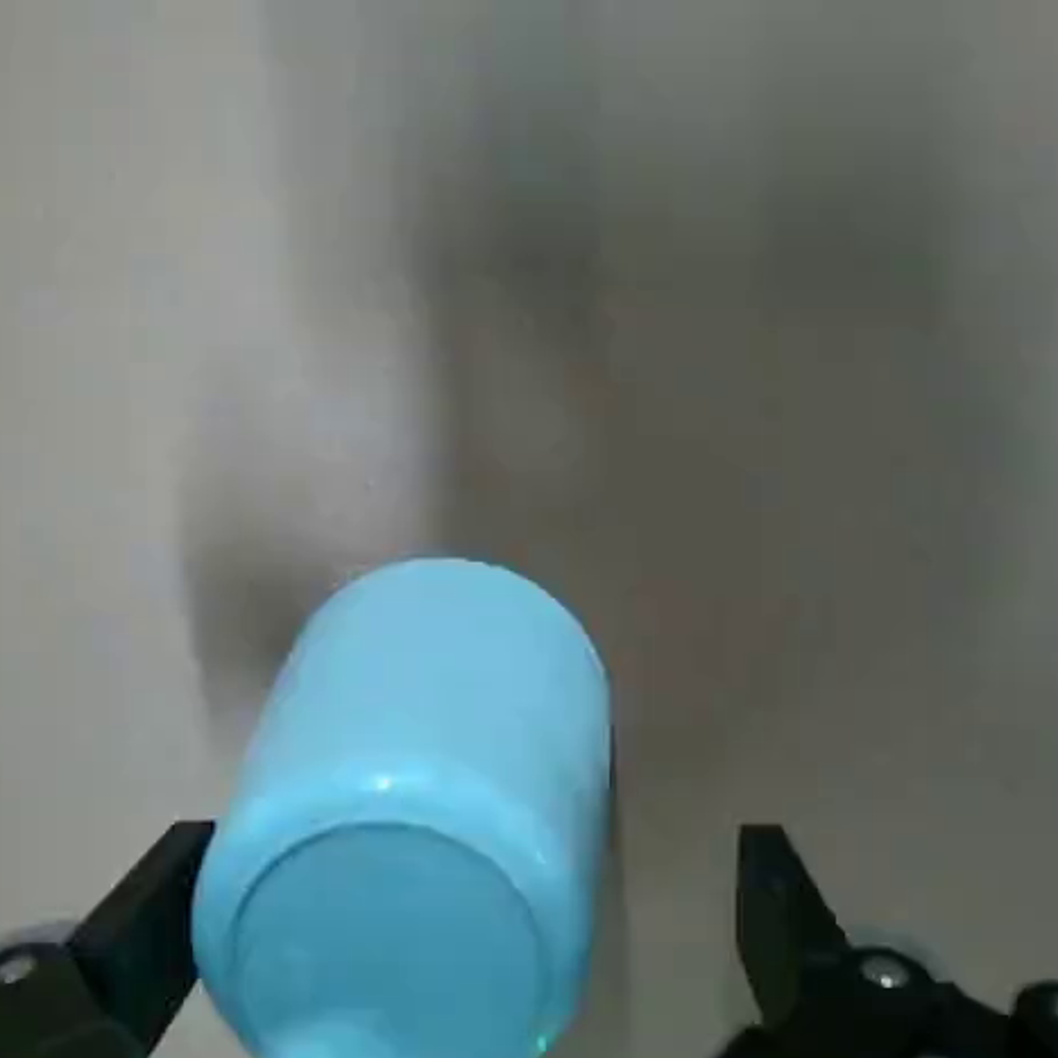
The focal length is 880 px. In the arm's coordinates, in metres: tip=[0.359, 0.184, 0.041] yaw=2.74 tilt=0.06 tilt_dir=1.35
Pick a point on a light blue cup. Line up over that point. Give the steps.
Light blue cup: at (395, 918)
Where the gripper would land: (485, 841)
Error right in the image: about -0.009 m
Error up in the image: about 0.010 m (as if seen from straight overhead; perspective puts the point's pixel below the landing spot)
Image right, in the arm's axes = (cos(yaw), sin(yaw)) = (cos(2.74), sin(2.74)) = (-0.920, 0.391)
Image up, in the arm's axes = (-sin(yaw), cos(yaw)) = (-0.391, -0.920)
Move = error right * image right + error up * image up = -0.009 * (-0.920, 0.391) + 0.010 * (-0.391, -0.920) = (0.004, -0.013) m
New position = tip + move = (0.359, 0.184) + (0.004, -0.013) = (0.363, 0.171) m
Length of the move = sqrt(0.004^2 + (-0.013)^2) = 0.014 m
Lined up before moving (within 0.02 m)? 0.014 < 0.02, so yes
